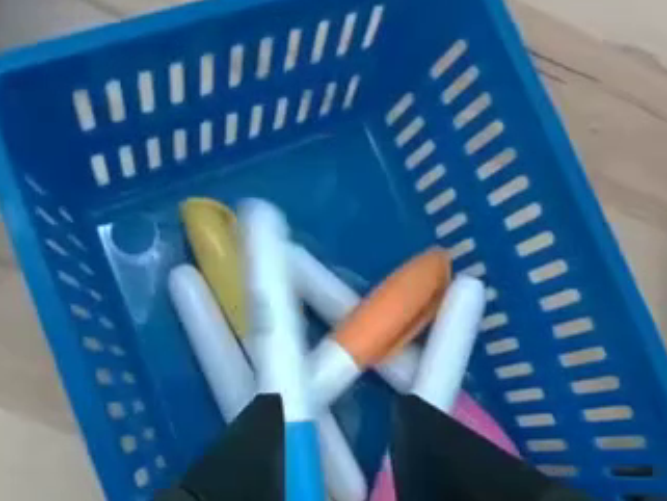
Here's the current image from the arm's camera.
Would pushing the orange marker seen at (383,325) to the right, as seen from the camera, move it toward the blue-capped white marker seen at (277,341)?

no

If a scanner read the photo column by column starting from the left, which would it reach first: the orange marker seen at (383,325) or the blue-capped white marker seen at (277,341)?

the blue-capped white marker

